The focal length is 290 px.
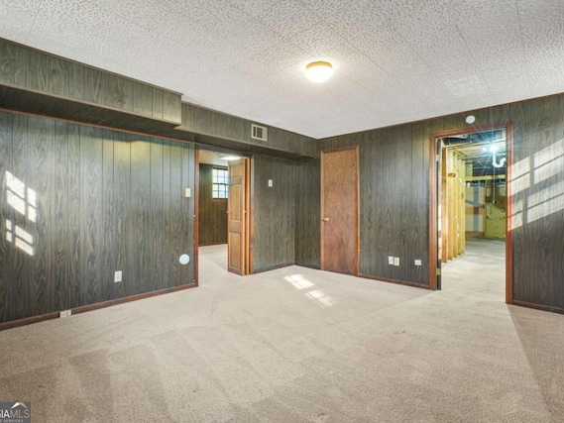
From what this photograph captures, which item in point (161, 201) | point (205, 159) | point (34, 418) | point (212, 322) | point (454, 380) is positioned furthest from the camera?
point (205, 159)

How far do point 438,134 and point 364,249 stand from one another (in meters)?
2.04

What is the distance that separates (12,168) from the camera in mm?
2827

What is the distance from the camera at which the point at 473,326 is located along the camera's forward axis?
9.30 feet

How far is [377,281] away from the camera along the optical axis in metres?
4.60

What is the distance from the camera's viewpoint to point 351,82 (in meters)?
2.96

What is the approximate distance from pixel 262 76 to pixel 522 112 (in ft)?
10.2

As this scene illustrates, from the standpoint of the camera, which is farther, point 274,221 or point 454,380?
point 274,221

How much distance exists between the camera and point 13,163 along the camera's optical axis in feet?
9.29

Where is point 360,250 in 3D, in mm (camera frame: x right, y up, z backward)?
(1315, -647, -4910)

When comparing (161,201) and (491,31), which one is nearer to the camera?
(491,31)

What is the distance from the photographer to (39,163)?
2974 mm

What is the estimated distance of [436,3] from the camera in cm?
178

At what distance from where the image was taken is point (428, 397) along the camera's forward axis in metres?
1.76

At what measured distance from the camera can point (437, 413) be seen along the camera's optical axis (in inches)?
63.9

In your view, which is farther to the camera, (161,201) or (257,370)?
(161,201)

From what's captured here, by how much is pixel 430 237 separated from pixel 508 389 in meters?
2.53

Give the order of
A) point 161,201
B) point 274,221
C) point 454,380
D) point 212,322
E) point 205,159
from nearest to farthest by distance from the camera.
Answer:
point 454,380, point 212,322, point 161,201, point 274,221, point 205,159

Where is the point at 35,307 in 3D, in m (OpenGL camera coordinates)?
(-2.45, -0.96, -2.95)

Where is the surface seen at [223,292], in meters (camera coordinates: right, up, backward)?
(-0.79, -1.10, -3.98)

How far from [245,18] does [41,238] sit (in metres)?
2.88

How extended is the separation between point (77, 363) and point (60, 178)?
1924 mm

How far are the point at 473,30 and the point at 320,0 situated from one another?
115cm
